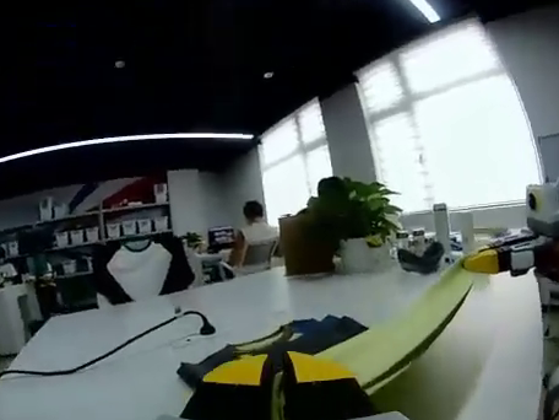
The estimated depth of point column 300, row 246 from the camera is 1074 mm.
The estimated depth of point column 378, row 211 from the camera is 936 mm.
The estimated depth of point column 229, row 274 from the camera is 2661 mm.
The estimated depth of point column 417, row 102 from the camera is 2207 mm.
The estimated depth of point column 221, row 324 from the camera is 561 mm.
